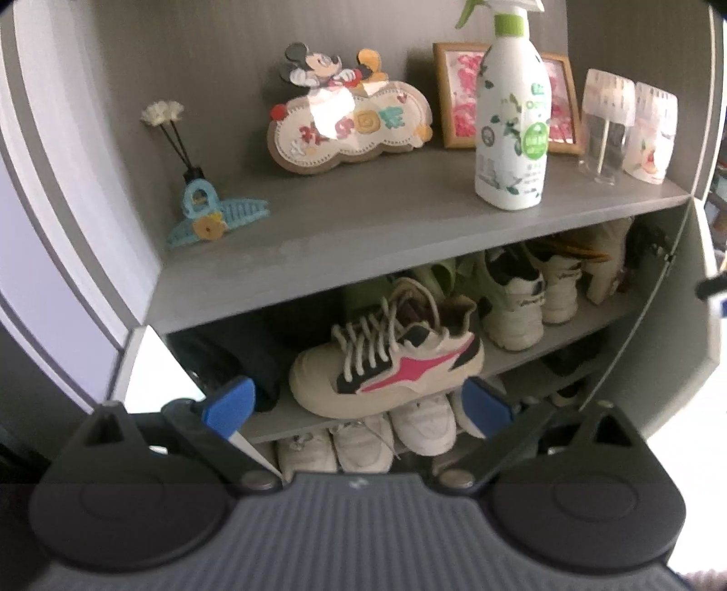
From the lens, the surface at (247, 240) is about 0.326 meters away.
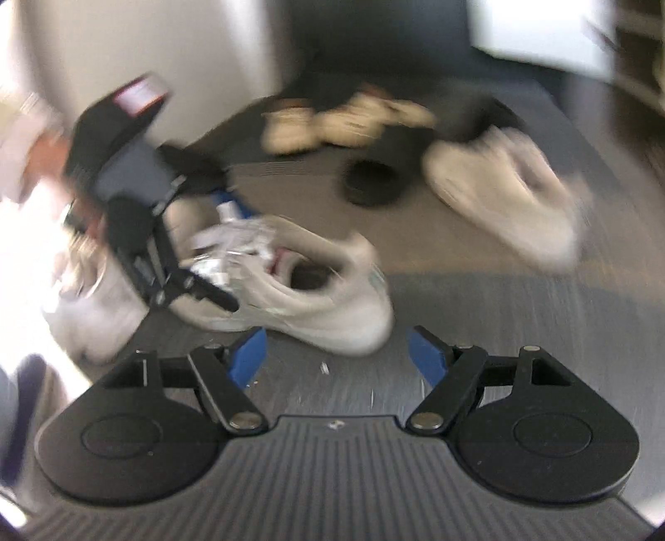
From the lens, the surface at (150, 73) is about 0.531 meters away.
